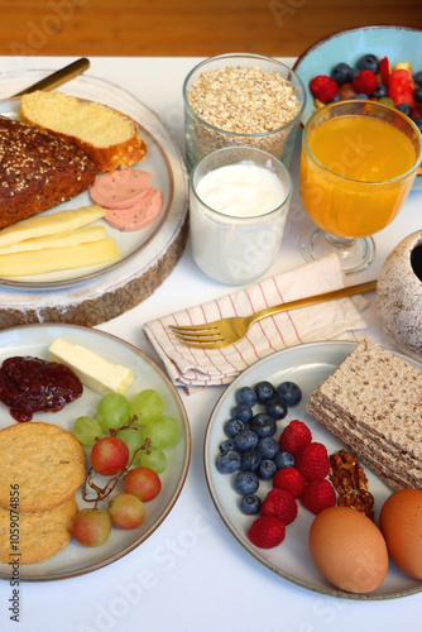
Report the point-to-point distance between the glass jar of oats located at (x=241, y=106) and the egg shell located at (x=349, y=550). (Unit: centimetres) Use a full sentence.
Measured point to point, the glass jar of oats located at (x=241, y=106) and the egg shell located at (x=349, y=550) are 38.7 centimeters apart.
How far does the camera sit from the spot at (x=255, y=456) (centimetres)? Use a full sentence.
The distance between the lens and the spot at (x=255, y=456) is 76.2 centimeters.
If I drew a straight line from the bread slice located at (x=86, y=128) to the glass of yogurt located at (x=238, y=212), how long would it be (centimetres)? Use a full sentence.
A straight line from the bread slice located at (x=86, y=128) to the glass of yogurt located at (x=238, y=212) would be 17.3 centimeters long.
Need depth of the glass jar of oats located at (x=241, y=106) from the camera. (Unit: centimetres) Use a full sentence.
The camera sees the glass jar of oats located at (x=241, y=106) at a depth of 89.1 centimeters.
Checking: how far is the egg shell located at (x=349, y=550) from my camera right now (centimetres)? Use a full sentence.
The egg shell located at (x=349, y=550) sits 69.3 centimeters from the camera.
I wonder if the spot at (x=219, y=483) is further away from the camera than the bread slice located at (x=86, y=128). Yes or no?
No.
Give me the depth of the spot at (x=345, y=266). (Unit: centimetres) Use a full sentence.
Along the camera's viewing axis, the spot at (x=345, y=266) is 90.1 centimeters out.
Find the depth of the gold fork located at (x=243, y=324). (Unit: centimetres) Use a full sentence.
In this image, the depth of the gold fork located at (x=243, y=324) is roughly 84.4 centimeters.
